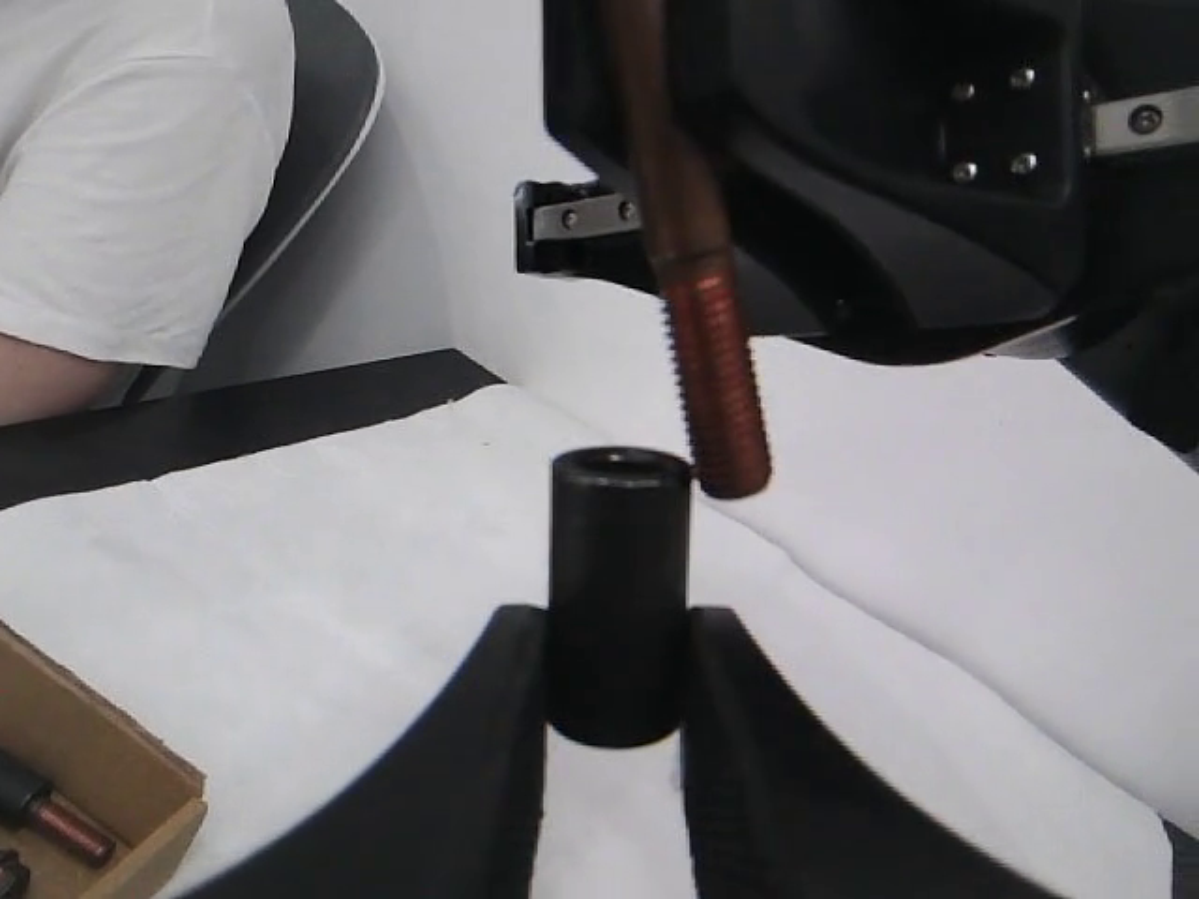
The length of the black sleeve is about 3.5 cm.
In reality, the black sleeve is 1.6 cm wide.
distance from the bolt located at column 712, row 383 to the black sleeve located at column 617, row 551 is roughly 2.2 cm
